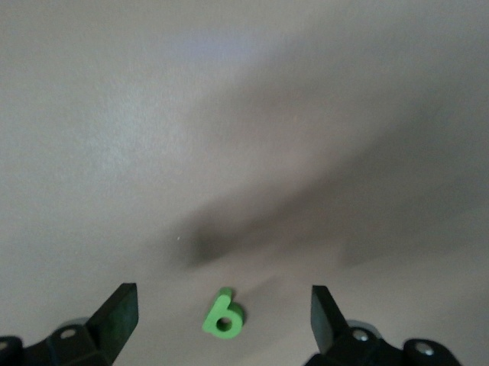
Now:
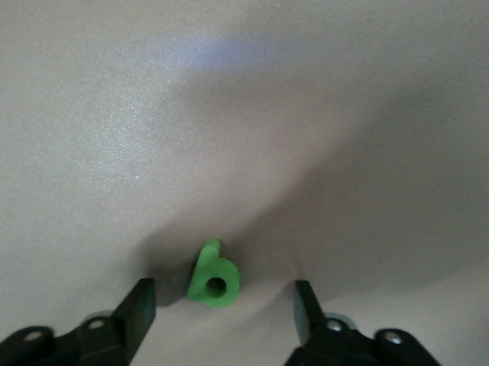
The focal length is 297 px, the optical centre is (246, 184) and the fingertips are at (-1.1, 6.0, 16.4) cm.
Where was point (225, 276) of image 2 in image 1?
[232, 317]
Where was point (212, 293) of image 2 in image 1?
[222, 327]
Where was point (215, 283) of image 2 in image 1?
[224, 321]
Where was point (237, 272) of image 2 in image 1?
[242, 315]
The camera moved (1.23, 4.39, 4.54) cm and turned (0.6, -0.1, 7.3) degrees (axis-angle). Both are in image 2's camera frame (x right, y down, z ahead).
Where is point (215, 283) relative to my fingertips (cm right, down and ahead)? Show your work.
Same point in image 1: (224, 321)
Lens distortion: small
With the camera's turn undone = (224, 321) rotated by (-0.6, 0.1, -7.3) degrees = (242, 326)
Disparity in y = 326 - 283 = 43 px
Pixels from centre = 326 - 184 = 142 px
Depth = (focal length · move down - pixels from centre · move ahead) / disparity = (297 · 4.39 - 142 · 4.54) / 43 = (1303.83 - 644.68) / 43 = 659.15 / 43 = 15.3 cm
Right of the camera = (x - centre x) · depth / focal length = (215 - 246) · 15.3 / 297 = -1.6 cm
Down from the camera = (y - centre y) · depth / focal length = (283 - 184) · 15.3 / 297 = 5.1 cm
From the fingertips = (right, down, depth) - fingertips = (-1.6, 5.1, 15.3) - (-1.1, 6.0, 16.4) = (-0.5, -0.9, -1.1) cm
Between the fingers? maybe
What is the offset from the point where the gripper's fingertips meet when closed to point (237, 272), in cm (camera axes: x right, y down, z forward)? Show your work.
Same point in image 1: (242, 315)
Lens distortion: small
With the camera's turn undone = (242, 315) rotated by (-0.6, 0.1, -7.3) degrees = (259, 318)
Disparity in y = 318 - 272 = 46 px
Pixels from centre = 318 - 184 = 134 px
Depth = (focal length · move down - pixels from centre · move ahead) / disparity = (297 · 4.39 - 134 · 4.54) / 46 = (1303.83 - 608.36) / 46 = 695.47 / 46 = 15.1 cm
Right of the camera = (x - centre x) · depth / focal length = (237 - 246) · 15.1 / 297 = -0.5 cm
Down from the camera = (y - centre y) · depth / focal length = (272 - 184) · 15.1 / 297 = 4.5 cm
From the fingertips = (right, down, depth) - fingertips = (-0.5, 4.5, 15.1) - (-1.1, 6.0, 16.4) = (0.6, -1.5, -1.3) cm
Between the fingers? maybe
